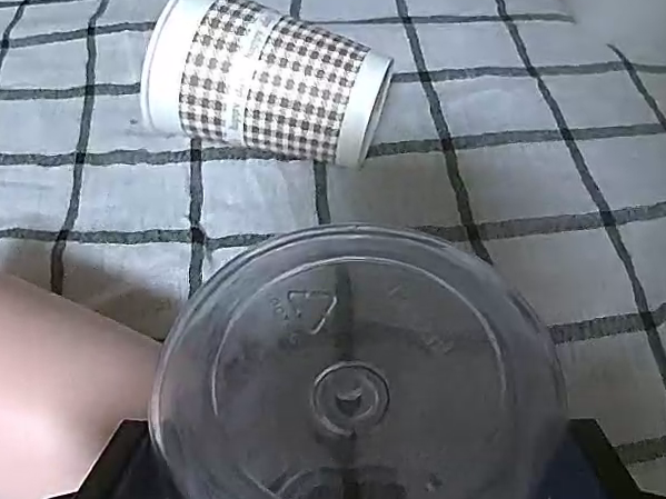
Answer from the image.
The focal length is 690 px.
Wider than 1.1 in? I mean the white patterned paper cup. Write 1 for yes and 0 for no.
1
